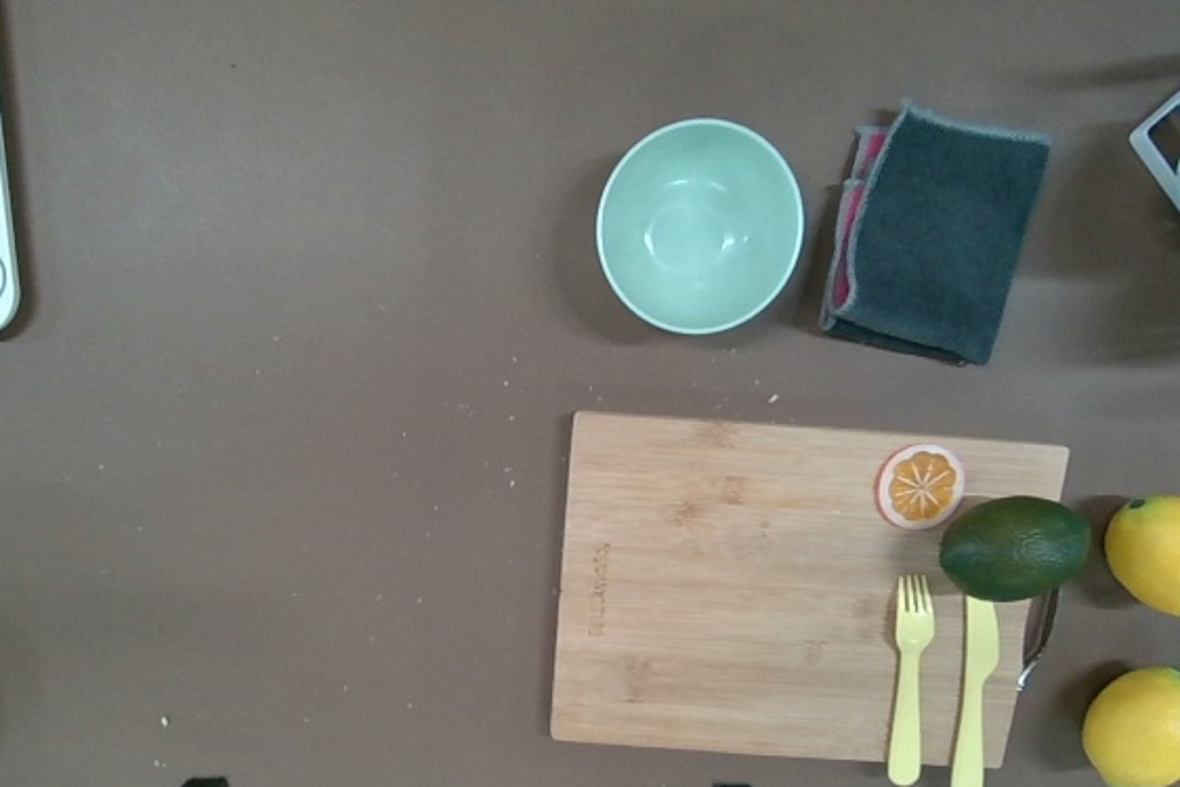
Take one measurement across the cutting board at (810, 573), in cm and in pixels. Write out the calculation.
Physical span ≈ 23.8 cm
Opposite edges: (799, 757), (819, 428)
Span in pixels = sqrt((819 - 799)^2 + (757 - 428)^2) = 330 px
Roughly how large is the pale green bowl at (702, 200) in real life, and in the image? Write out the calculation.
Physical span ≈ 11.9 cm
Opposite edges: (700, 120), (700, 332)
Span in pixels = 332 - 120 = 212 px
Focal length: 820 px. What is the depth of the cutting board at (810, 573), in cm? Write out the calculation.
Depth = focal length * physical span / span in pixels = 820 * 23.8 / 330 = 59.1 cm
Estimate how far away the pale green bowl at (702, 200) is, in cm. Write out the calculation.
Depth = focal length * physical span / span in pixels = 820 * 11.9 / 212 = 46.0 cm
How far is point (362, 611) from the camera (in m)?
0.586
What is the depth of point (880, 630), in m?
0.561
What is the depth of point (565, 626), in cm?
57.0
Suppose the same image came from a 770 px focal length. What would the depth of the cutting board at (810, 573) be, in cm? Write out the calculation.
Depth = focal length * physical span / span in pixels = 770 * 23.8 / 330 = 55.5 cm
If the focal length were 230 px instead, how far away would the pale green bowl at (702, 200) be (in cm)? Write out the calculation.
Depth = focal length * physical span / span in pixels = 230 * 11.9 / 212 = 12.9 cm
